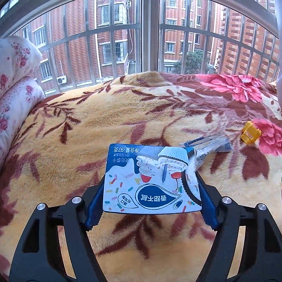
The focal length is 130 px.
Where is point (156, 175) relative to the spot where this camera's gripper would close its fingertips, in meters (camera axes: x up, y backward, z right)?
(0.011, 0.041, -0.001)

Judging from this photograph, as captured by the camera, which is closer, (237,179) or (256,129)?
(237,179)

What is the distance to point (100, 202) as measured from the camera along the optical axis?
8.1 centimetres

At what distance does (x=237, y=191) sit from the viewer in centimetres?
17.1

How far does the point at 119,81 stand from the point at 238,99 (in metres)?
0.429

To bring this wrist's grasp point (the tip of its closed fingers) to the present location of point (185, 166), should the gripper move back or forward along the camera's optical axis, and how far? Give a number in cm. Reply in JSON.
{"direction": "back", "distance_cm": 3.7}

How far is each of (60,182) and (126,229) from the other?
0.423 ft

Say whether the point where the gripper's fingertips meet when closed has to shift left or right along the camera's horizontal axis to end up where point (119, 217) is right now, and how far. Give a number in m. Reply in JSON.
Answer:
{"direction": "left", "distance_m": 0.041}

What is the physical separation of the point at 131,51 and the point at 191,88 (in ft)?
1.042

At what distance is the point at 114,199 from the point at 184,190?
0.155ft

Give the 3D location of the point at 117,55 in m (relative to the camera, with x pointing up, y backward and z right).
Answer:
(0.378, -0.499, -0.111)

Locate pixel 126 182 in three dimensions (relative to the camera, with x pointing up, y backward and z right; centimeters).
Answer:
(-2.7, -8.6, -1.0)

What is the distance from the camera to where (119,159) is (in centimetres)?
9.6

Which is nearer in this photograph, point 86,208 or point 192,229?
point 86,208

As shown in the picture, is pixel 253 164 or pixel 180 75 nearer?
pixel 253 164

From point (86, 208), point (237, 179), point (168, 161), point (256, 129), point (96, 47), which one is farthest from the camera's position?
point (96, 47)

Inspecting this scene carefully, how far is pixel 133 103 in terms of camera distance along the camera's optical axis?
0.338 meters

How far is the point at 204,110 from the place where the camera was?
31.9cm

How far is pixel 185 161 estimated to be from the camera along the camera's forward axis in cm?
9.5

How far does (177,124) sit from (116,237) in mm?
237

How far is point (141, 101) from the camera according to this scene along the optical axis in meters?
0.345

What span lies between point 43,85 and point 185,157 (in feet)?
2.547

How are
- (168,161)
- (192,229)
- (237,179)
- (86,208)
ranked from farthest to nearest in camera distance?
(237,179)
(192,229)
(168,161)
(86,208)

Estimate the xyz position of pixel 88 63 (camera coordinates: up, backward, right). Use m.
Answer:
(0.352, -0.510, -0.249)

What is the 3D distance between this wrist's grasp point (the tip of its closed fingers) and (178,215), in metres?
0.083

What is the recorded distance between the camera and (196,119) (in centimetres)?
29.2

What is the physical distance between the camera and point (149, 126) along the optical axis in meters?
0.272
